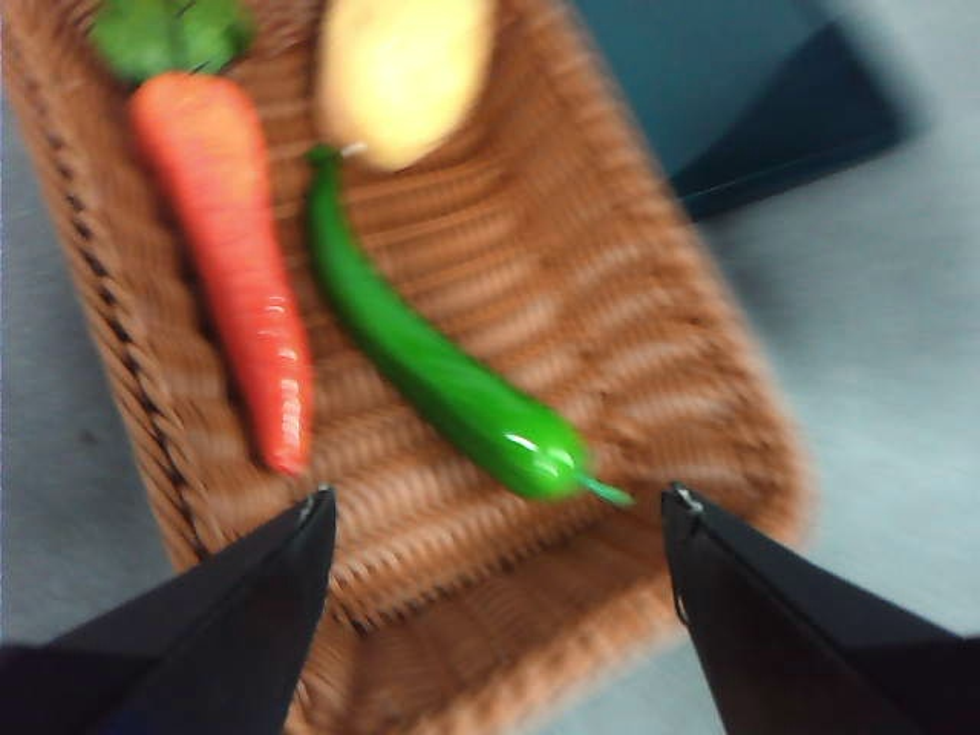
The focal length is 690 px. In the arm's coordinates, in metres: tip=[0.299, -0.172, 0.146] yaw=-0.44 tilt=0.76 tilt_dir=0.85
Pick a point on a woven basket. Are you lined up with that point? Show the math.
Woven basket: at (642, 307)
Going straight down, the gripper lands at: (413, 567)
Gap right in the picture ≈ 0.078 m
Gap up in the picture ≈ 0.093 m
Picture right, in the arm's axes = (cos(yaw), sin(yaw)) = (cos(-0.44), sin(-0.44)) = (0.905, -0.426)
Picture up, in the arm's axes = (-sin(yaw), cos(yaw)) = (0.426, 0.905)
Move = gap right * picture right + gap up * picture up = 0.078 * (0.905, -0.426) + 0.093 * (0.426, 0.905) = (0.110, 0.051) m
Goal = tip + move = (0.299, -0.172) + (0.110, 0.051) = (0.409, -0.121) m
Length of the move = sqrt(0.110^2 + 0.051^2) = 0.121 m
Lined up (within 0.02 m)? 0.121 >= 0.02, so no
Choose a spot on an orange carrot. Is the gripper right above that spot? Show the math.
Orange carrot: at (228, 261)
Going straight down, the gripper lands at: (413, 567)
Gap right in the picture ≈ -0.070 m
Gap up in the picture ≈ 0.095 m
Picture right, in the arm's axes = (cos(yaw), sin(yaw)) = (cos(-0.44), sin(-0.44)) = (0.905, -0.426)
Picture up, in the arm's axes = (-sin(yaw), cos(yaw)) = (0.426, 0.905)
Move = gap right * picture right + gap up * picture up = -0.070 * (0.905, -0.426) + 0.095 * (0.426, 0.905) = (-0.023, 0.116) m
Goal = tip + move = (0.299, -0.172) + (-0.023, 0.116) = (0.276, -0.056) m
Length of the move = sqrt((-0.023)^2 + 0.116^2) = 0.118 m
Lined up (within 0.02 m)? 0.118 >= 0.02, so no
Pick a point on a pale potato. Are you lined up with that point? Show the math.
Pale potato: at (401, 69)
Going straight down, the gripper lands at: (413, 567)
Gap right in the picture ≈ -0.018 m
Gap up in the picture ≈ 0.163 m
Picture right, in the arm's axes = (cos(yaw), sin(yaw)) = (cos(-0.44), sin(-0.44)) = (0.905, -0.426)
Picture up, in the arm's axes = (-sin(yaw), cos(yaw)) = (0.426, 0.905)
Move = gap right * picture right + gap up * picture up = -0.018 * (0.905, -0.426) + 0.163 * (0.426, 0.905) = (0.053, 0.155) m
Goal = tip + move = (0.299, -0.172) + (0.053, 0.155) = (0.352, -0.017) m
Length of the move = sqrt(0.053^2 + 0.155^2) = 0.164 m
Lined up (within 0.02 m)? 0.164 >= 0.02, so no
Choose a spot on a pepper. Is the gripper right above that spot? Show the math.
Pepper: at (444, 372)
Going straight down, the gripper lands at: (413, 567)
Gap right in the picture ≈ 0.004 m
Gap up in the picture ≈ 0.062 m
Picture right, in the arm's axes = (cos(yaw), sin(yaw)) = (cos(-0.44), sin(-0.44)) = (0.905, -0.426)
Picture up, in the arm's axes = (-sin(yaw), cos(yaw)) = (0.426, 0.905)
Move = gap right * picture right + gap up * picture up = 0.004 * (0.905, -0.426) + 0.062 * (0.426, 0.905) = (0.030, 0.054) m
Goal = tip + move = (0.299, -0.172) + (0.030, 0.054) = (0.329, -0.118) m
Length of the move = sqrt(0.030^2 + 0.054^2) = 0.062 m
Lined up (within 0.02 m)? 0.062 >= 0.02, so no
